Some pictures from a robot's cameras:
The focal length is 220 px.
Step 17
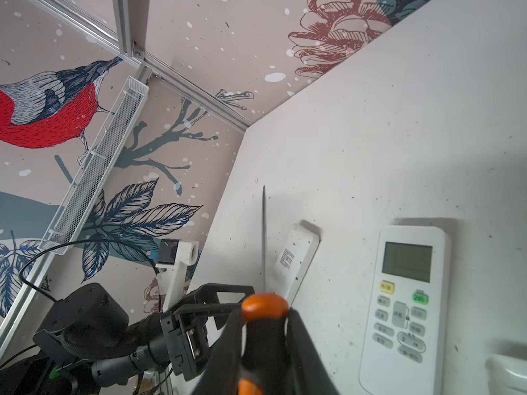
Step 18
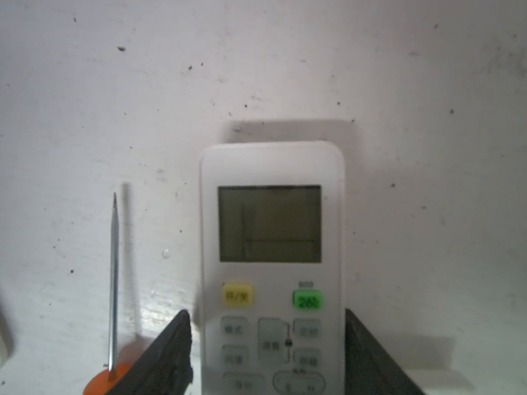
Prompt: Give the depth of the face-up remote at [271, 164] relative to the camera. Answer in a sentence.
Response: It's 8 cm away.

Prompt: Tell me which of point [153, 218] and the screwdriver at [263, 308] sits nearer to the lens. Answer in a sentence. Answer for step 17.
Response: That's the screwdriver at [263, 308].

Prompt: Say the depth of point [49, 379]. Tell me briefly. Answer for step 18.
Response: Depth: 11 cm.

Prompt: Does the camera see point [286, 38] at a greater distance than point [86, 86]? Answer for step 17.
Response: No.

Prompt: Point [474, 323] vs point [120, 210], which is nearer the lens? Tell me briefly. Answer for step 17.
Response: Point [474, 323], it seems.

